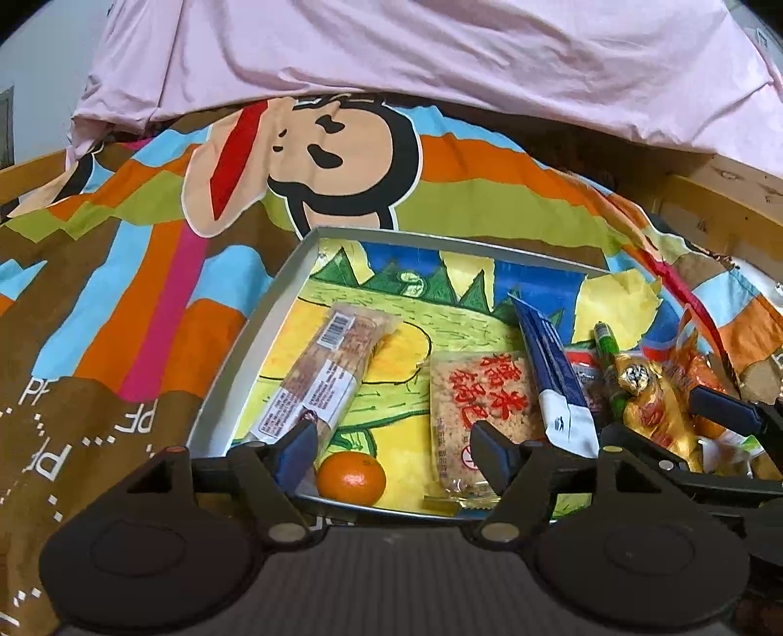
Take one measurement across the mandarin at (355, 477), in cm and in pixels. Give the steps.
Real size ≈ 3.5 cm
Edges: (316, 471), (386, 483)
Size in pixels = √((386 − 316)² + (483 − 471)²) = 71 px
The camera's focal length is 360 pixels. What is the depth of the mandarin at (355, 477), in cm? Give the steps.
Distance = focal length × real size ÷ size in pixels = 360 × 3.5 ÷ 71 = 17.7 cm
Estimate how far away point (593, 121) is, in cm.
42.4
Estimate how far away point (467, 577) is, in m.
0.048
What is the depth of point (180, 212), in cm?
31.2
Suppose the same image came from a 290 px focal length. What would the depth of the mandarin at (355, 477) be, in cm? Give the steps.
Distance = focal length × real size ÷ size in pixels = 290 × 3.5 ÷ 71 = 14.3 cm
